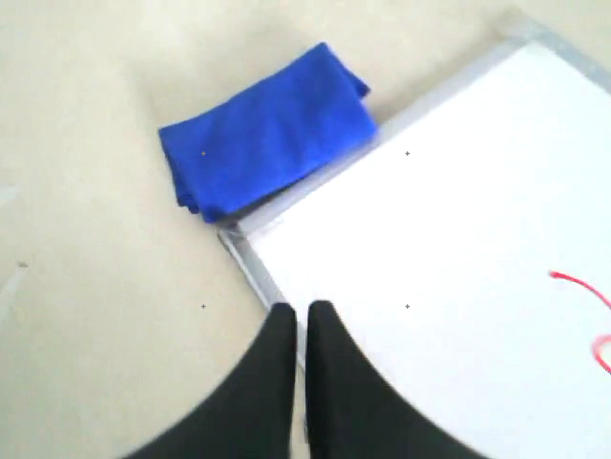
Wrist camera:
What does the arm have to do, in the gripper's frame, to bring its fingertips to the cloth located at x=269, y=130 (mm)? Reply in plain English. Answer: The displacement from the fingertips to the cloth located at x=269, y=130 in the end-effector frame is 22 millimeters left, 8 millimeters up and 231 millimeters forward.
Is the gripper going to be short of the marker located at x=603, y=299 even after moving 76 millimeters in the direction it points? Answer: Yep.
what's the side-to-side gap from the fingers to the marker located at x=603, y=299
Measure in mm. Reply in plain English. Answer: Centering the tool tip on the marker located at x=603, y=299 calls for a sideways translation of 180 millimeters right.
